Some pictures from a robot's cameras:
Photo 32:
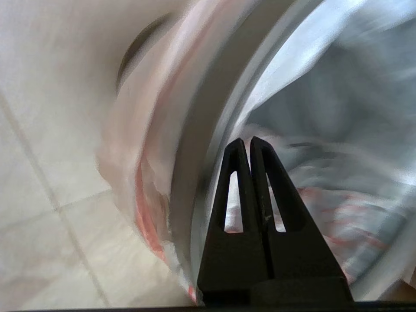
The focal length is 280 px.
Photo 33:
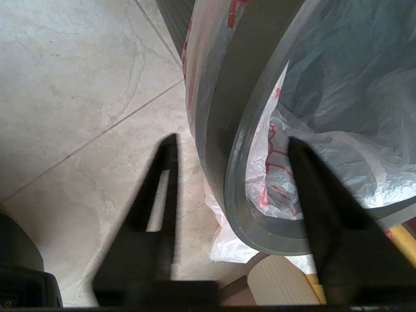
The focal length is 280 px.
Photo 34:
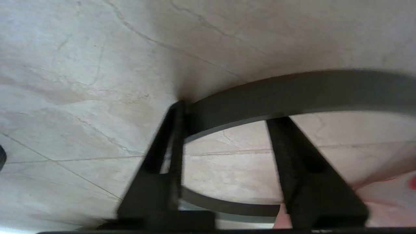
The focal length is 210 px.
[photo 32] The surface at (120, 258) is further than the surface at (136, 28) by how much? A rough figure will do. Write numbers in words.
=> Eleven centimetres.
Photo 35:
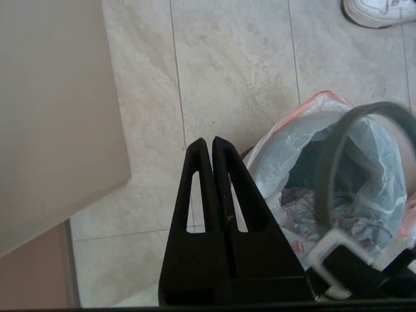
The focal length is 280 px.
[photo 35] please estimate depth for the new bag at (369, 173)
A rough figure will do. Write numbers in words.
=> Forty-seven centimetres.
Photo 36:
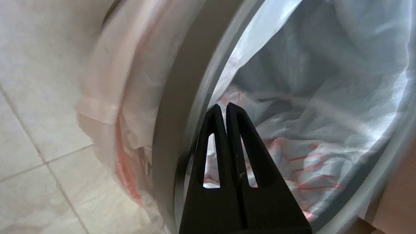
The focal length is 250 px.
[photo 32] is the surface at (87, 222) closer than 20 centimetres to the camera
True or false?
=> False.
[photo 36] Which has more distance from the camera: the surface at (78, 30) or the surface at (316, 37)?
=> The surface at (78, 30).
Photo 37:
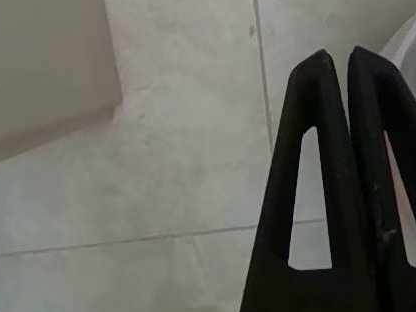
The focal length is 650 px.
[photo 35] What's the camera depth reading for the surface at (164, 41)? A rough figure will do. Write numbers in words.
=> Seventy-two centimetres.
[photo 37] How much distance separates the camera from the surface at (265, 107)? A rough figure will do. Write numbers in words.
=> Sixty-five centimetres.
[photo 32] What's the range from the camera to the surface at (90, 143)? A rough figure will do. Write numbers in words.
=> Thirty-eight centimetres.
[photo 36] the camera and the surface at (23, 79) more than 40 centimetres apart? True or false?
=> False.
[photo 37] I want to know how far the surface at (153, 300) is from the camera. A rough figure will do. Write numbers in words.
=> Sixty-nine centimetres.
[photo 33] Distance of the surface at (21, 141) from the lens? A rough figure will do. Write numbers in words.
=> Thirty-seven centimetres.
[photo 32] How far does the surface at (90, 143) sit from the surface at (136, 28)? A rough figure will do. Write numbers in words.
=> Sixteen centimetres.
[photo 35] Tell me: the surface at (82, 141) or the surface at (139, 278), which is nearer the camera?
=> The surface at (82, 141).
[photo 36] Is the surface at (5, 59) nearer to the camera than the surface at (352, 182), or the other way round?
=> The surface at (352, 182).
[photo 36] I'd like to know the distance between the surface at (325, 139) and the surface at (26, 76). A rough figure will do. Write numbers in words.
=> Thirty-six centimetres.
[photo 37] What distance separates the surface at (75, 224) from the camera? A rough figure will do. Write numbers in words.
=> Sixty-nine centimetres.
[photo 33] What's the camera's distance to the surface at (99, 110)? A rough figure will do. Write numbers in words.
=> Thirty-eight centimetres.
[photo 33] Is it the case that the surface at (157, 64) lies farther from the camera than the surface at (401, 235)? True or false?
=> False.
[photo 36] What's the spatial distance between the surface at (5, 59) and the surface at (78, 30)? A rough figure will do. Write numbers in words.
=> Nine centimetres.
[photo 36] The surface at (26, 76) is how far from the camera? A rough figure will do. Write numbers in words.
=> Thirty-one centimetres.
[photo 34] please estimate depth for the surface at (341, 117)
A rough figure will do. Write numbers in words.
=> Fifteen centimetres.
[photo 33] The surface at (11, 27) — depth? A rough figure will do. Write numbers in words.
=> Twenty-eight centimetres.
